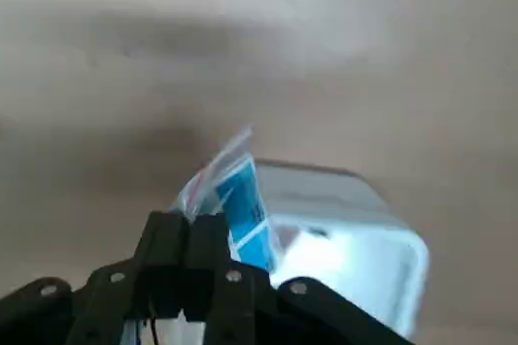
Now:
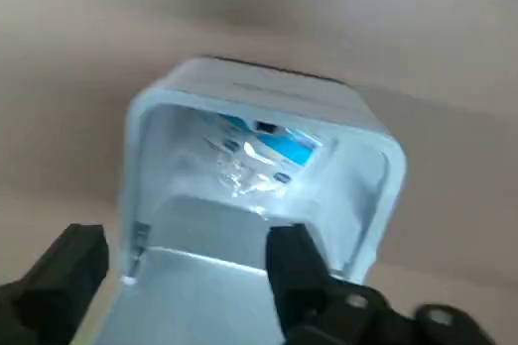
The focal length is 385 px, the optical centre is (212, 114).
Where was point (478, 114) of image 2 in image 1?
[478, 219]
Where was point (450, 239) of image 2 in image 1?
[471, 317]
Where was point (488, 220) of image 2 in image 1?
[497, 299]
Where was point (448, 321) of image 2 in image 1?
on the gripper
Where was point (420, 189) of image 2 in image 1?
[443, 279]
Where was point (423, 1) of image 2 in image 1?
[431, 144]
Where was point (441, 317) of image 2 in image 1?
on the gripper
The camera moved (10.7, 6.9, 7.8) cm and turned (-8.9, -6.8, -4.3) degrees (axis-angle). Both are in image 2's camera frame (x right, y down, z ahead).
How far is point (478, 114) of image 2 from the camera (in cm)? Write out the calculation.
Match in image 1: (478, 219)
Lens distortion: small
With the camera's turn undone = (478, 219) rotated by (8.9, 6.8, 4.3) degrees = (533, 186)
Parallax in y = 186 - 114 = 72 px
Pixels from centre = 186 - 114 = 72 px
Depth = (focal length * move down - pixels from centre * move ahead) / parallax = (385 * 6.9 - 72 * 7.8) / 72 = (2656.5 - 561.6) / 72 = 2094.9 / 72 = 29.1 cm
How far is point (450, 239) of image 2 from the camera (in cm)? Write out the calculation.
Match in image 1: (471, 317)
Lens distortion: small
With the camera's turn undone = (471, 317) rotated by (8.9, 6.8, 4.3) degrees = (506, 280)
Parallax in x = 506 - 450 = 56 px
Pixels from centre = 506 - 212 = 294 px
Depth = (focal length * move right - pixels from centre * move ahead) / parallax = (385 * 10.7 - 294 * 7.8) / 56 = (4119.5 - 2293.2) / 56 = 1826.3 / 56 = 32.6 cm
